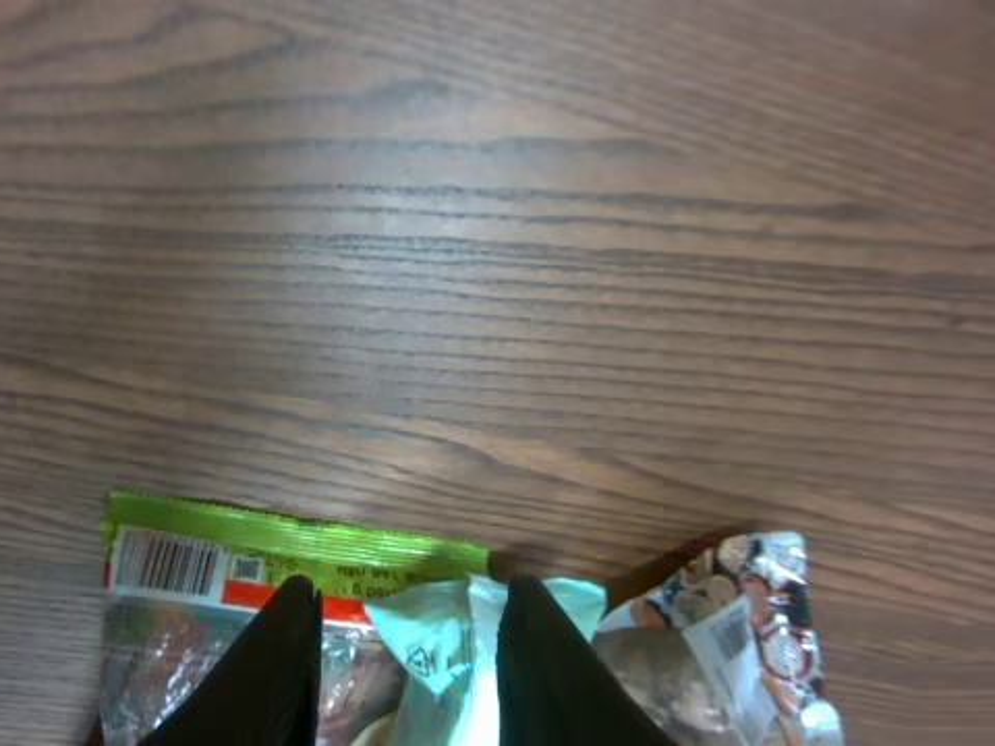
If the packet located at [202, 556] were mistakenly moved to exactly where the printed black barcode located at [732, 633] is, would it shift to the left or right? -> right
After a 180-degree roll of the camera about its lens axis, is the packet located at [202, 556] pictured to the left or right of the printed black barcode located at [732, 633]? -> right
